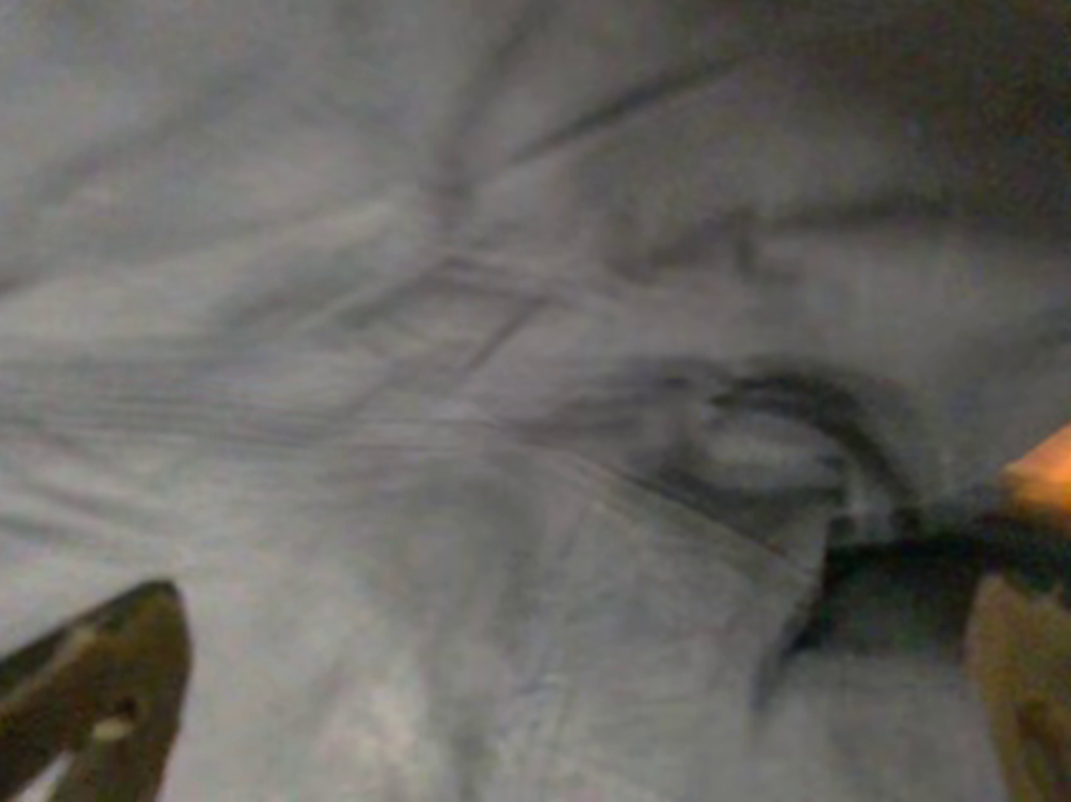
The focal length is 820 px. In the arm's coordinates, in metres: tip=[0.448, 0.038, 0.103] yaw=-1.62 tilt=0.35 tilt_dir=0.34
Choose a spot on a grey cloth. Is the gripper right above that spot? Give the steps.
Grey cloth: pixel (313, 197)
Going straight down, the gripper lands at: (635, 436)
Offset right in the picture ≈ -0.084 m
Offset up in the picture ≈ 0.060 m
Picture right, in the arm's axes = (cos(yaw), sin(yaw)) = (cos(-1.62), sin(-1.62)) = (-0.049, -0.999)
Picture up, in the arm's axes = (-sin(yaw), cos(yaw)) = (0.999, -0.049)
Move = offset right * picture right + offset up * picture up = -0.084 * (-0.049, -0.999) + 0.060 * (0.999, -0.049) = (0.064, 0.081) m
Target = tip + move = (0.448, 0.038) + (0.064, 0.081) = (0.512, 0.119) m
Distance to move = sqrt(0.064^2 + 0.081^2) = 0.103 m
Lined up (within 0.02 m)? 0.103 >= 0.02, so no
